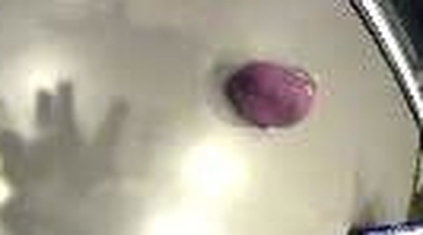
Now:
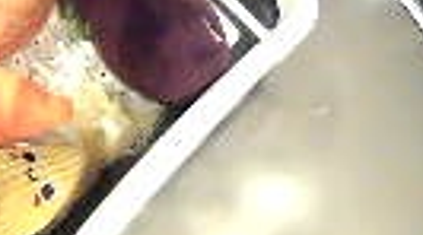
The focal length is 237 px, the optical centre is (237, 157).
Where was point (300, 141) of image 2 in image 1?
[36, 35]
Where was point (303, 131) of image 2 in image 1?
[43, 23]
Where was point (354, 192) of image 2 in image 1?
[137, 108]
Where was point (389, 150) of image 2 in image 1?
[218, 59]
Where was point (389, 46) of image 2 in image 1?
out of view
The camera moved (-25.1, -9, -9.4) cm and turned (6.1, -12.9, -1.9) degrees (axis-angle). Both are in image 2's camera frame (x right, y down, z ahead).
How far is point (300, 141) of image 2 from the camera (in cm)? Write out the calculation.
Same point in image 1: (36, 35)
Lens distortion: too large to triangulate
Depth by eye ≈ 33.3 cm
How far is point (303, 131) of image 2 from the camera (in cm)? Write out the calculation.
Same point in image 1: (43, 23)
Lens distortion: too large to triangulate
Depth by eye ≈ 33.6 cm
